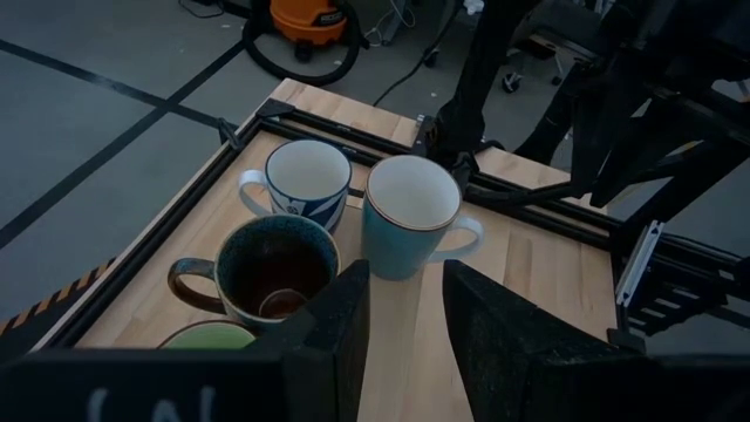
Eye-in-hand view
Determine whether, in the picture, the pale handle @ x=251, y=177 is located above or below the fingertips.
Above.
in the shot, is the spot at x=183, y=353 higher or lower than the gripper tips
Lower.
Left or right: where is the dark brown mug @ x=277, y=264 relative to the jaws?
left
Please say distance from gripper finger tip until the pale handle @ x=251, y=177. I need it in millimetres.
303
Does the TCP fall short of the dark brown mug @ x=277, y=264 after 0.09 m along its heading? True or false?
True.
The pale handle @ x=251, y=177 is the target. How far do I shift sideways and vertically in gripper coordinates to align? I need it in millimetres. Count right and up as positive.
(-136, -38)
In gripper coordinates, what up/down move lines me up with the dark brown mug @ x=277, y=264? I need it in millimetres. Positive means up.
-114
